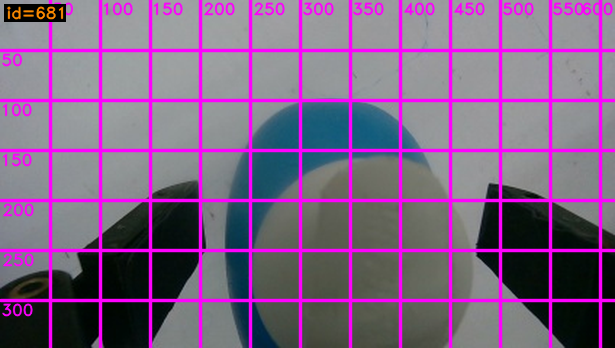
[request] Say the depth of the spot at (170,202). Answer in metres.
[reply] The picture puts the spot at (170,202) at a depth of 0.083 m.
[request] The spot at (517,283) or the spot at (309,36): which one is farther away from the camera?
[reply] Comparing the spot at (517,283) with the spot at (309,36), the object at greater depth is the spot at (309,36).
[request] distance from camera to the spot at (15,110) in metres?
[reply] From the look of it, the spot at (15,110) is 0.225 m from the camera.
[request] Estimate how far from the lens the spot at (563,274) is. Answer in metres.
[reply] The distance from the camera to the spot at (563,274) comes out to 0.068 m.
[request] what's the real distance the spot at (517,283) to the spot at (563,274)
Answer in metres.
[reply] The vector from the spot at (517,283) to the spot at (563,274) has a length of 0.016 m.
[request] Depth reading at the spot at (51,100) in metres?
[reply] The spot at (51,100) has a depth from the camera of 0.227 m.
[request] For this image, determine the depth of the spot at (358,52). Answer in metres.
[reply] From the look of it, the spot at (358,52) is 0.239 m from the camera.
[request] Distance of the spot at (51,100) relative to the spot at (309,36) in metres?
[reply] The spot at (51,100) lies at a distance from the spot at (309,36) of about 0.194 m.
